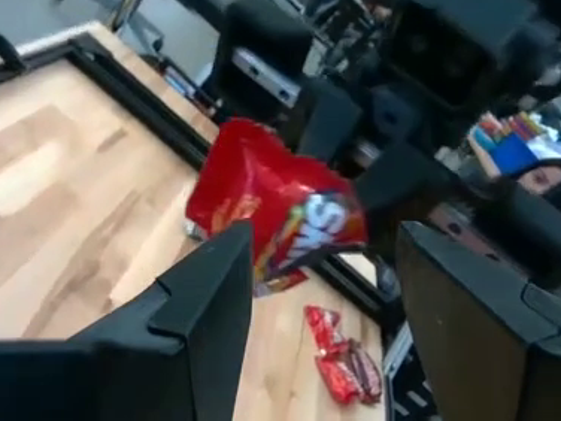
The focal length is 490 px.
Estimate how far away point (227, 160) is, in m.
0.156
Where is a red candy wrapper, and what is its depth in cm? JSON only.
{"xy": [267, 187], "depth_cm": 15.3}
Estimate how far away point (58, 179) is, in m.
0.584
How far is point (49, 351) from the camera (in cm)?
3.5
